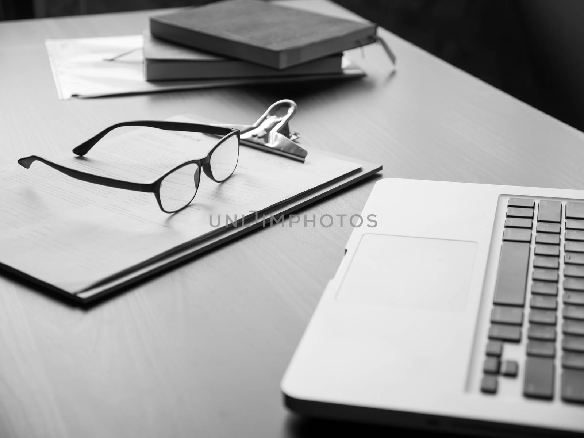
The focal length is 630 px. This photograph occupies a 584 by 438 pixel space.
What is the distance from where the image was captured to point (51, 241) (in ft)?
1.71

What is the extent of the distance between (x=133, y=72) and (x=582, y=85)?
1.08 m

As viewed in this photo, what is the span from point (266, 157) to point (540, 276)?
349 millimetres

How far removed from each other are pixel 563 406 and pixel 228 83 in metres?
0.79

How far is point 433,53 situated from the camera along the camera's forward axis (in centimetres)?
276

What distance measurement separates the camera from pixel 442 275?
1.53 feet

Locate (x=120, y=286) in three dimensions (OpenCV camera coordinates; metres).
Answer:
(-0.13, 0.05, 0.48)

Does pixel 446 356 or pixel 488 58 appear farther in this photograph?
pixel 488 58

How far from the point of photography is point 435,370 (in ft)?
1.19

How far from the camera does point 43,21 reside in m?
1.36

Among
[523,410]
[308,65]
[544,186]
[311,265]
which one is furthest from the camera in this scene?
[308,65]

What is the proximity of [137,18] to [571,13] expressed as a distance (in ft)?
3.42

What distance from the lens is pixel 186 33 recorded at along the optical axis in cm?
106

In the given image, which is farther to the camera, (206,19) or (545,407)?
(206,19)

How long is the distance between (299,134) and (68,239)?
1.20ft

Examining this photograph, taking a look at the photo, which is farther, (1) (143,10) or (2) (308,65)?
(1) (143,10)

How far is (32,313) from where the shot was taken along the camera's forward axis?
1.49 ft

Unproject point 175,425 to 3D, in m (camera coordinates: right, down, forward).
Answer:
(-0.07, 0.12, 0.36)

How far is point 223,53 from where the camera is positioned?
1029mm

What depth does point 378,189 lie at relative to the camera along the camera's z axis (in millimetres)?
624

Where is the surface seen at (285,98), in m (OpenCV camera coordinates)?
(-0.01, -0.19, 0.97)

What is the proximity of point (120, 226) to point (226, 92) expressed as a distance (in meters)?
0.48

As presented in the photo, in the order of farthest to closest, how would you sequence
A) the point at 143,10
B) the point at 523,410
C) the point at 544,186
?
the point at 143,10 → the point at 544,186 → the point at 523,410
